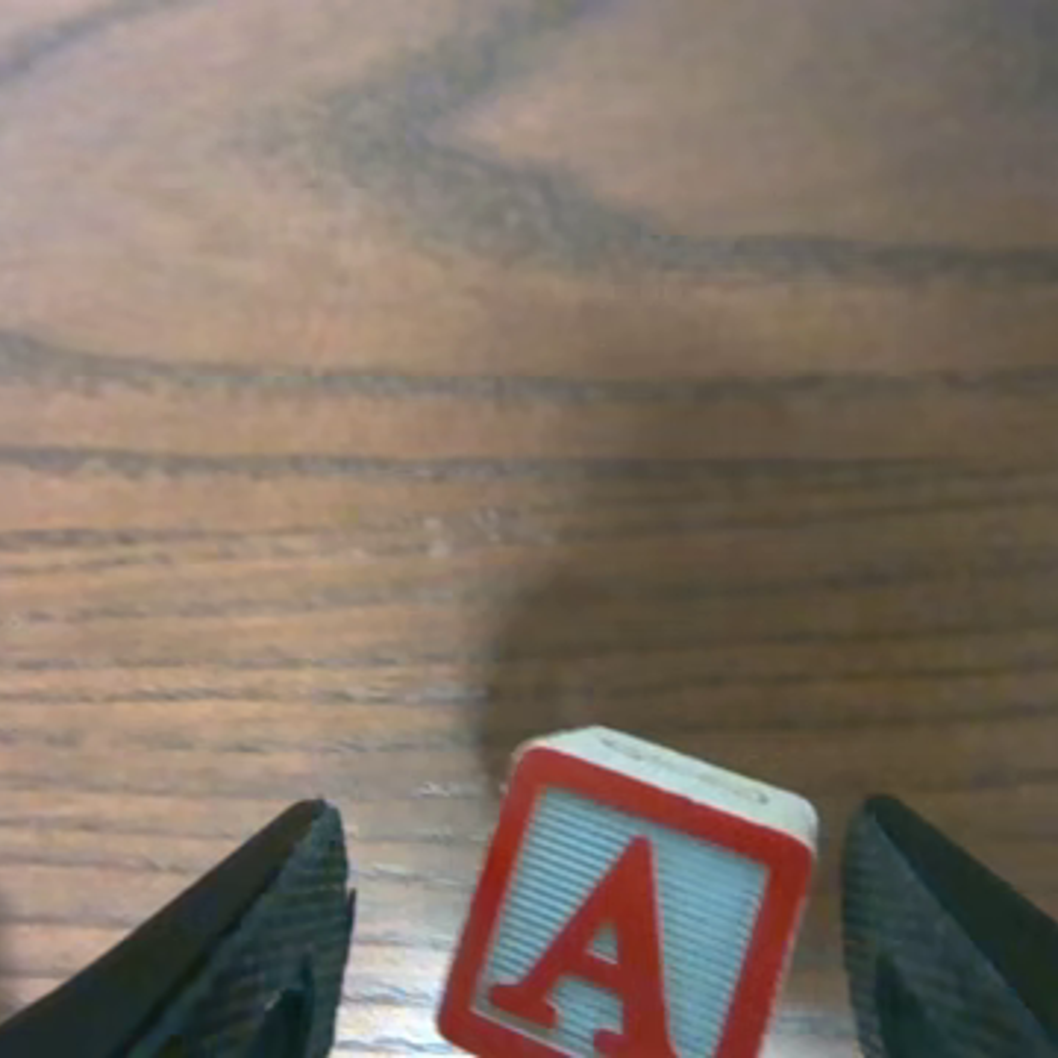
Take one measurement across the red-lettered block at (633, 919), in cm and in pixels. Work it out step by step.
Actual size ~ 2.9 cm
Edge pixels: (484, 873), (784, 966)
Size in the image = sqrt((784 - 484)**2 + (966 - 873)**2) = 314 px
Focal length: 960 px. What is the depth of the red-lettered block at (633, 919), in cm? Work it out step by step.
Distance from the camera = focal length * actual size / size in the image = 960 * 2.9 / 314 = 8.9 cm
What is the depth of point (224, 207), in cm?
14.7
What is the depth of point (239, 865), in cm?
8.0
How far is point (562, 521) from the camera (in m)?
0.13
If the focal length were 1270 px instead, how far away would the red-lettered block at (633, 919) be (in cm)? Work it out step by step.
Distance from the camera = focal length * actual size / size in the image = 1270 * 2.9 / 314 = 11.7 cm
